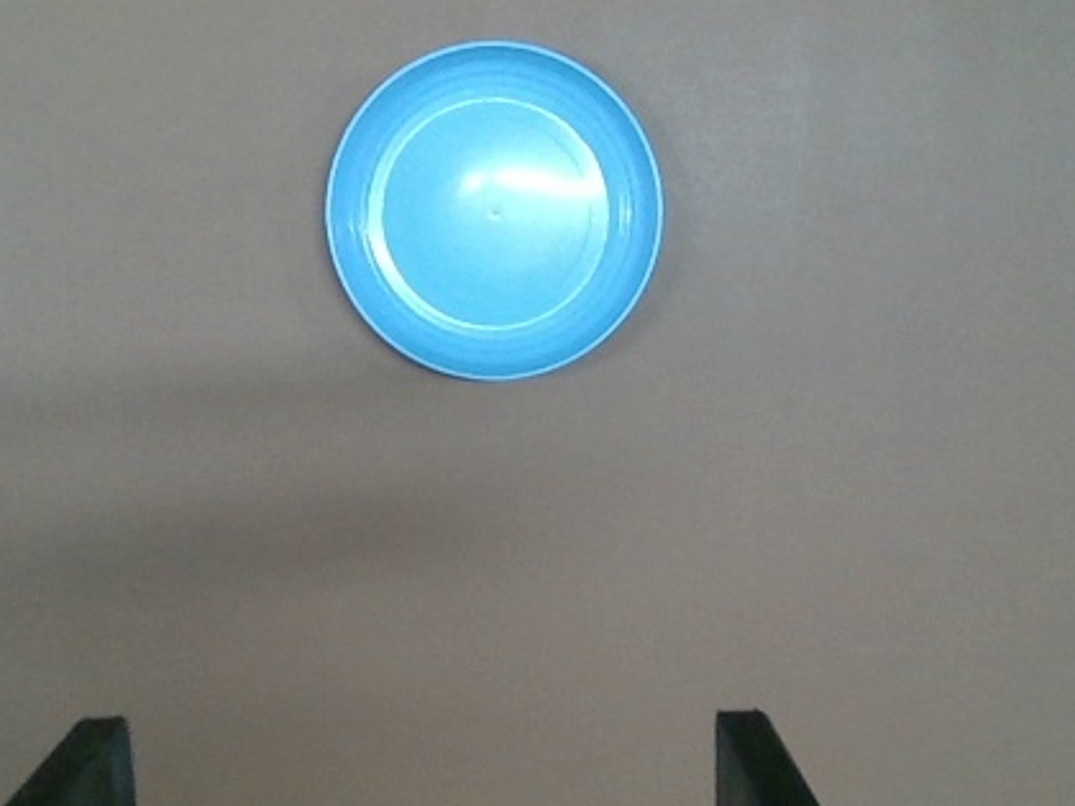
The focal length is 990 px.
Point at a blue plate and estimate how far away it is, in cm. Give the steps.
Location: (495, 190)
Edge pixels: (375, 92), (612, 329)
Size in the image = sqrt((612 - 375)^2 + (329 - 92)^2) = 335 px
Physical size ≈ 19.7 cm
Distance = focal length * physical size / size in the image = 990 * 19.7 / 335 = 58.2 cm
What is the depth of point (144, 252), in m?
0.609
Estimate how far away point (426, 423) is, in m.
0.621
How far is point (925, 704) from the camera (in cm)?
64.2
